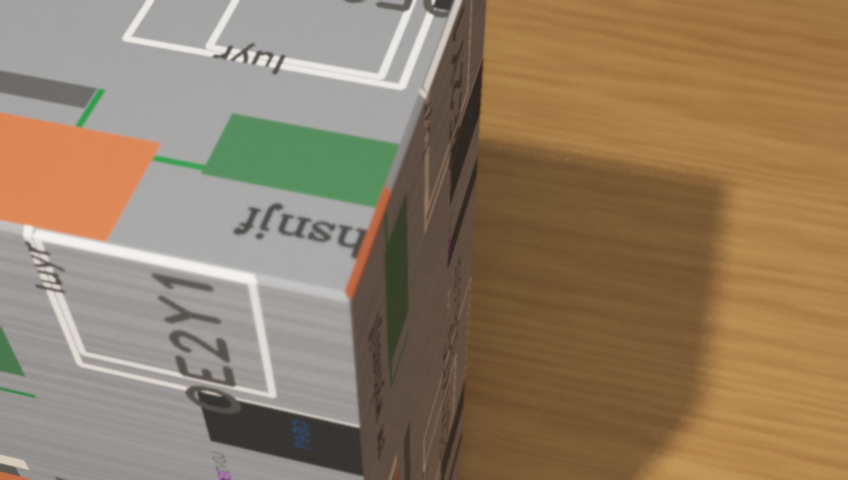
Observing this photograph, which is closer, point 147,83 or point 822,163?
point 147,83

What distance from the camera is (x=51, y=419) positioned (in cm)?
15.9

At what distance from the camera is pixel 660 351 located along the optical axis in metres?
0.336

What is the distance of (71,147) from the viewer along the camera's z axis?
133 mm

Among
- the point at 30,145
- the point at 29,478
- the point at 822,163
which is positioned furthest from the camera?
the point at 822,163

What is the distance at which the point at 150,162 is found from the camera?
13.1cm

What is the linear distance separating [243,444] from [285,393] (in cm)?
1.7

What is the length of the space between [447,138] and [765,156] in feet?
0.828

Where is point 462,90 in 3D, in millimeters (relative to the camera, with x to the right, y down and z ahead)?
(6, -22, 168)

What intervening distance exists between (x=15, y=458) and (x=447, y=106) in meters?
0.085

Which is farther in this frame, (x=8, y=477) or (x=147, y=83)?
(x=8, y=477)

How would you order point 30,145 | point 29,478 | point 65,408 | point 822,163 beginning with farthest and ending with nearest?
point 822,163 > point 29,478 > point 65,408 > point 30,145

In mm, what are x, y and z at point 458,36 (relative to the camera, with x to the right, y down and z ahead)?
(5, -28, 155)

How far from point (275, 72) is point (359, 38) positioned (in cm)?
1.2

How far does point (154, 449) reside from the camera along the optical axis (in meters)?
0.158

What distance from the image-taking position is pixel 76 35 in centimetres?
14.6

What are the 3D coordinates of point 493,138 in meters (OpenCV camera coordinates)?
(0.024, -0.035, 0.393)

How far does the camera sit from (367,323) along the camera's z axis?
0.430 ft

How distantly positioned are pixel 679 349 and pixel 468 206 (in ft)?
0.512

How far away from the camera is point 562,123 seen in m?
0.398

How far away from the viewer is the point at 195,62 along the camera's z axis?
0.142 metres

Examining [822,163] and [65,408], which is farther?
[822,163]

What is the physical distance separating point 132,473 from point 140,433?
0.045 feet
